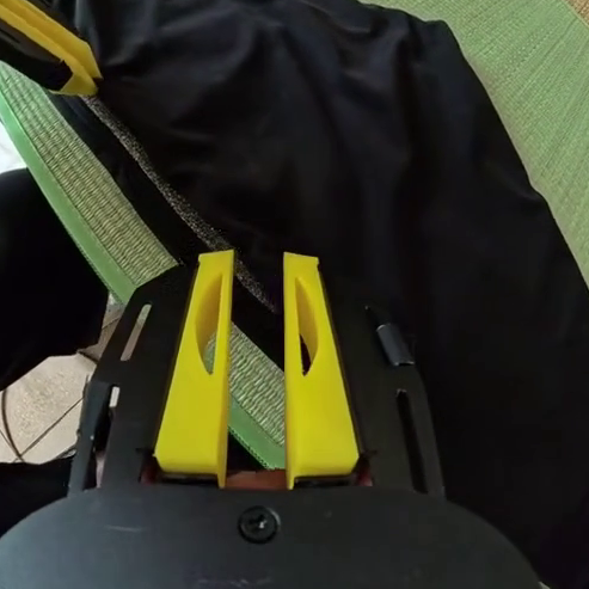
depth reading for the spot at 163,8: 19 centimeters
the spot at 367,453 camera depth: 7 centimeters
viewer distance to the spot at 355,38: 21 centimeters
